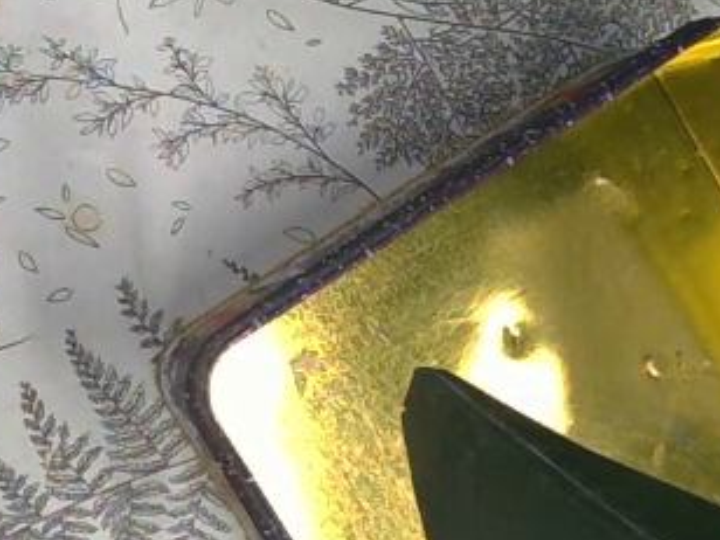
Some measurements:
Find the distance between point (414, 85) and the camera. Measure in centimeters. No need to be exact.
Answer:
29 centimeters.
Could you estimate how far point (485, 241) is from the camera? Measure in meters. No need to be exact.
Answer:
0.29 meters.
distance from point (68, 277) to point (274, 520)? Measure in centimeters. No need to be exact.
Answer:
8 centimeters.
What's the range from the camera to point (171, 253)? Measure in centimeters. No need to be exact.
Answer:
27 centimeters.
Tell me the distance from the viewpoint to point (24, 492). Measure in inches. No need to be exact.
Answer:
10 inches.
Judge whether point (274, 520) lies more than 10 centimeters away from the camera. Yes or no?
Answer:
Yes.
